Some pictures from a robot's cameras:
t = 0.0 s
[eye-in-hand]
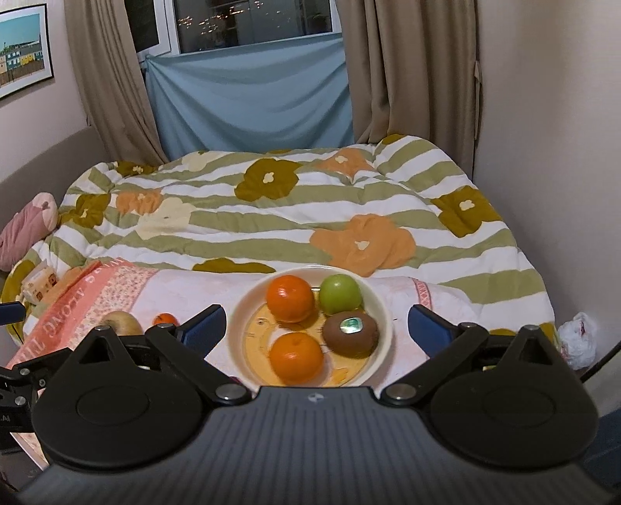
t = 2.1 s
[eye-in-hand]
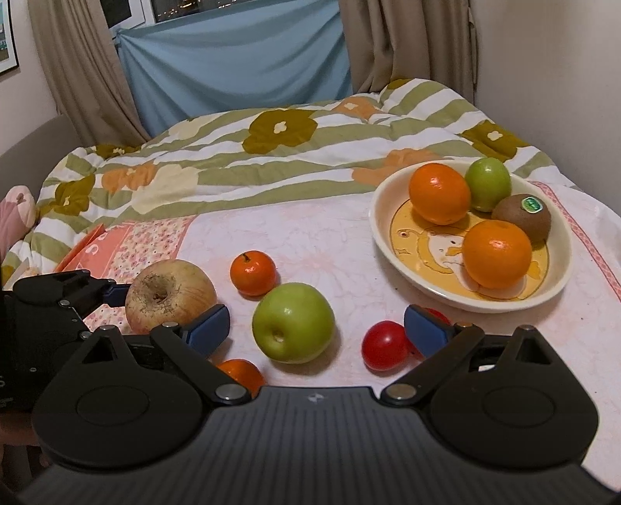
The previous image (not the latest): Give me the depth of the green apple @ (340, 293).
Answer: ~34.2 cm.
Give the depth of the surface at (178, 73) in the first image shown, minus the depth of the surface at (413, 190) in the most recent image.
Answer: 105.0 cm.
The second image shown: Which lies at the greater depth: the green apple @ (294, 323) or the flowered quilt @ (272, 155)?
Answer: The flowered quilt.
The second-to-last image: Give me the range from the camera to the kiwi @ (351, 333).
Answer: ~30.1 cm.
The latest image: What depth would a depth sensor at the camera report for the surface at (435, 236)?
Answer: ~25.3 cm.
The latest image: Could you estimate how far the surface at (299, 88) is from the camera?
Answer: ~133.3 cm.
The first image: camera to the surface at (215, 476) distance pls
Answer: ~3.3 cm.
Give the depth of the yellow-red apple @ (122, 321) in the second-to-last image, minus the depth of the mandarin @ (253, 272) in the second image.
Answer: 8.3 cm.
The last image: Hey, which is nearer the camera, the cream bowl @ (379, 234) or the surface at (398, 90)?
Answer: The cream bowl @ (379, 234).
